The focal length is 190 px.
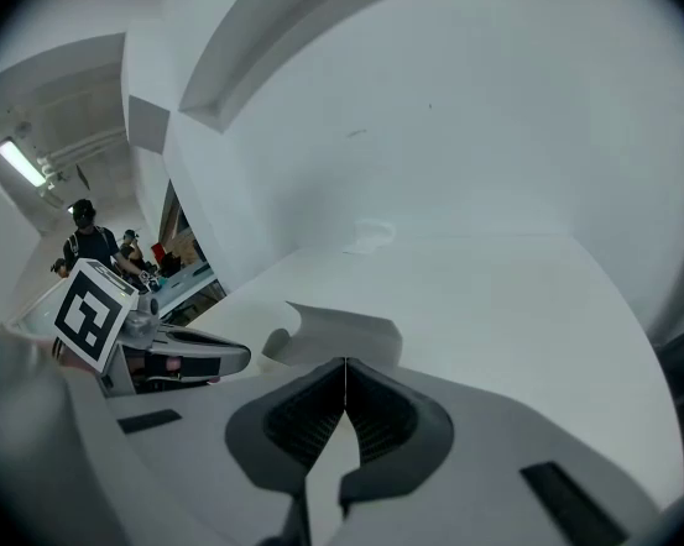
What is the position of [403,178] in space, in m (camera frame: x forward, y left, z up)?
(0.373, -0.136, 0.210)

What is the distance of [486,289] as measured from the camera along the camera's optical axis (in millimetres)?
220

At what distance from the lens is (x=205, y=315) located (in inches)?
16.82

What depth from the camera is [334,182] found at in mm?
474

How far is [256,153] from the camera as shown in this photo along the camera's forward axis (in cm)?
56.4

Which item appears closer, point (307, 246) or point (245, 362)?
point (245, 362)

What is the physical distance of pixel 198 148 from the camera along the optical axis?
1.775 feet

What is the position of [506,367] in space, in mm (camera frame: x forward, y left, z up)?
(129, -152, -91)

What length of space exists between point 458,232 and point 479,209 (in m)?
0.070

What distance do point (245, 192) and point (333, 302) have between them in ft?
2.246

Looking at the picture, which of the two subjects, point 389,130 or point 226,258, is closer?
point 389,130

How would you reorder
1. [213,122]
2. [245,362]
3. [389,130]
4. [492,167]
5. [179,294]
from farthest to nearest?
[179,294] > [213,122] > [389,130] > [492,167] > [245,362]

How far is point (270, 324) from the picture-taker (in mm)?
320

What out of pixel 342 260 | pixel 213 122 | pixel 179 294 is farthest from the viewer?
pixel 179 294

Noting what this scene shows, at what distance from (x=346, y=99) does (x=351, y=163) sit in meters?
0.154

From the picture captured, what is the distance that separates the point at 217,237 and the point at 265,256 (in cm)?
22.7

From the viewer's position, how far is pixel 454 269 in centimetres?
28.5

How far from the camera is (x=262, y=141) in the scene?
1.702 ft

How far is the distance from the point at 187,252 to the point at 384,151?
8.987 ft

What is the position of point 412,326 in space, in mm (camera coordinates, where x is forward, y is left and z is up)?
(219, -87, -68)

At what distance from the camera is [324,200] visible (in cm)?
52.5

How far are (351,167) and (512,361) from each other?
0.477 meters

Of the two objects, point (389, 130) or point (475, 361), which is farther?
point (389, 130)
